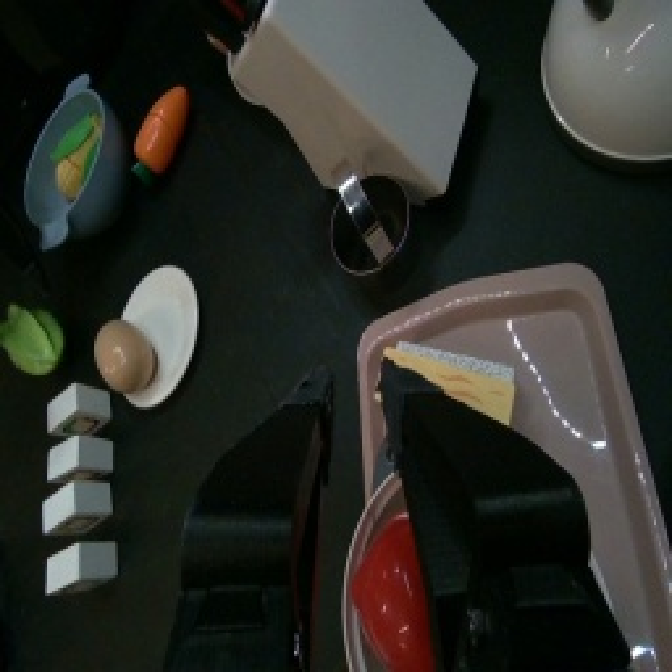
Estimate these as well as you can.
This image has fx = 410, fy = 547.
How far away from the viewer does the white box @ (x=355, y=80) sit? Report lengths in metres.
approximately 0.283 m
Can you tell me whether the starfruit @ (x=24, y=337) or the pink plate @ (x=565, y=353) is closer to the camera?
the pink plate
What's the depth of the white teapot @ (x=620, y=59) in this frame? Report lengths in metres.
approximately 0.264 m
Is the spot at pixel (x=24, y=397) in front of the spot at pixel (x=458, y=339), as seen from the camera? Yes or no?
no
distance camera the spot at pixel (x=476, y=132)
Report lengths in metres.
approximately 0.358 m
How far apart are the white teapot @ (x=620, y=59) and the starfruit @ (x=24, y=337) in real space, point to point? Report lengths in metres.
approximately 0.596 m
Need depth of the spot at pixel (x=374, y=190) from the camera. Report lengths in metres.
approximately 0.340 m
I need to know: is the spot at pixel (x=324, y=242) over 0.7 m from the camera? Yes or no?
no
